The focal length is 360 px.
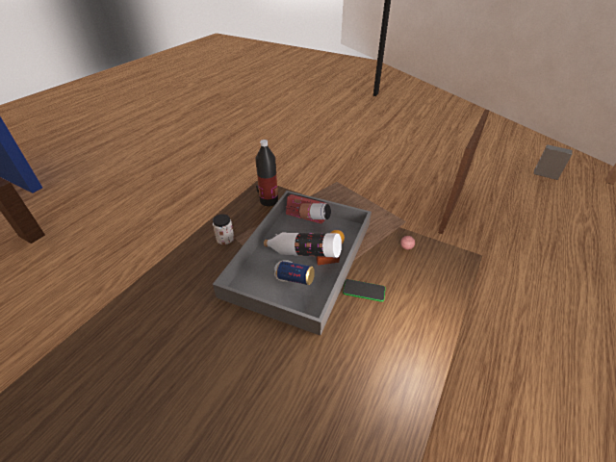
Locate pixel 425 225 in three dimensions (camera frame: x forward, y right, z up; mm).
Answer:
(2542, 836, 38)

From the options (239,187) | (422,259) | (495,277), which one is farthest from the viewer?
(239,187)

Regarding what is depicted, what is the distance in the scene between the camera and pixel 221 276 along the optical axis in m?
1.260

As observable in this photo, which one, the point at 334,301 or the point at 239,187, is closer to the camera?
the point at 334,301

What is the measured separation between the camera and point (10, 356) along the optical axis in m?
1.793

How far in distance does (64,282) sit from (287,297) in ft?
5.361

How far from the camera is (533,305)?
79.91 inches

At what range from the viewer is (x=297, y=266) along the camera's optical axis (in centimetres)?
124.5

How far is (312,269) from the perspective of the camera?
1.247 m

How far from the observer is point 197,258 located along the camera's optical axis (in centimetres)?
143.0

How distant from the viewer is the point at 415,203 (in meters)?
2.734

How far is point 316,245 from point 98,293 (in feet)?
4.931

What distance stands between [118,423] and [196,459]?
0.247 m

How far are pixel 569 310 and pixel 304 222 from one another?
160.8 cm

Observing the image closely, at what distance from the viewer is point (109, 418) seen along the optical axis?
98.1cm

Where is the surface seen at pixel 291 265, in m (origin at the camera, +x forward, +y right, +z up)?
(1.254, -0.059, -0.120)

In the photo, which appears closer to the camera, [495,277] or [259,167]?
[259,167]

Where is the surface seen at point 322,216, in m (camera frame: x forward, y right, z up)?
(1.465, 0.061, 0.061)

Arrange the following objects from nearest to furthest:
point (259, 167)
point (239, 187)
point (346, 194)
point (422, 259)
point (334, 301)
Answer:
point (334, 301) < point (422, 259) < point (259, 167) < point (346, 194) < point (239, 187)

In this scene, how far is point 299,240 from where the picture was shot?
1348 mm

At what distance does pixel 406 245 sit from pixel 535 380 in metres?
0.985

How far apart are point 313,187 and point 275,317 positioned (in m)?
1.810

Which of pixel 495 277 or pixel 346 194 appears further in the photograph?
pixel 495 277
